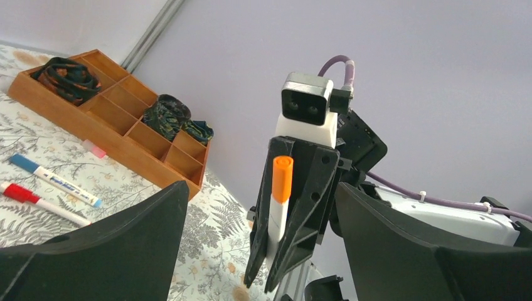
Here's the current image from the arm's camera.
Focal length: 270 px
For the blue-ended pen at (19, 160) to switch to the other side of the gripper, must it move left or right in the camera's view?
Right.
To drop the blue-ended pen at (19, 160) out of the shot soonest, which way should the camera pan, left or right?
Right.
Splitting the image down the middle, would the right piece hold more or less of the red-ended pen at (12, 190) than the left piece?
Less.
